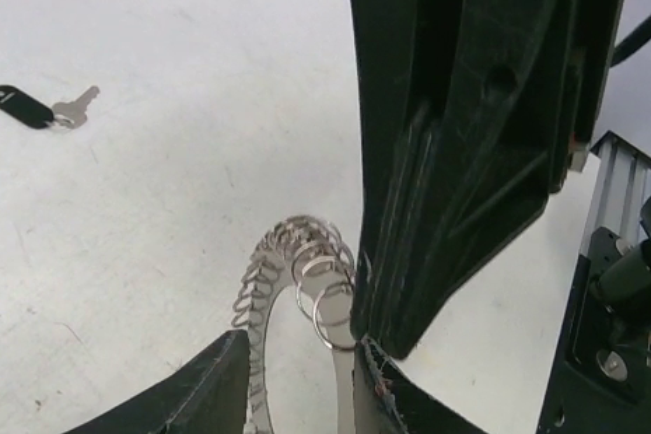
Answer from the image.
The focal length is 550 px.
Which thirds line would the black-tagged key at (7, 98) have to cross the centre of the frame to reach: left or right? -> right
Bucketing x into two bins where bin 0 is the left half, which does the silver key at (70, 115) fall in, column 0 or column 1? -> column 0
